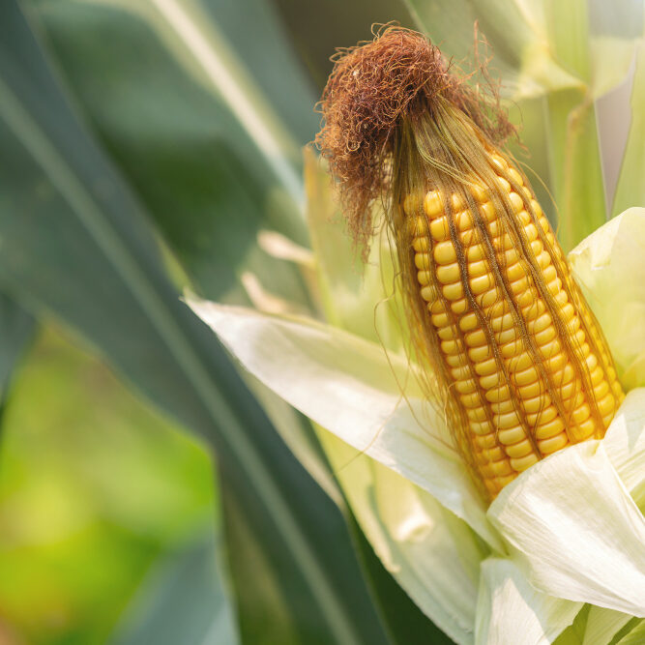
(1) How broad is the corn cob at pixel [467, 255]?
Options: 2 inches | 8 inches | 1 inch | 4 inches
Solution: 2 inches
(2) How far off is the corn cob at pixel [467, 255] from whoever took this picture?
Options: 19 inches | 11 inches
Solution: 11 inches
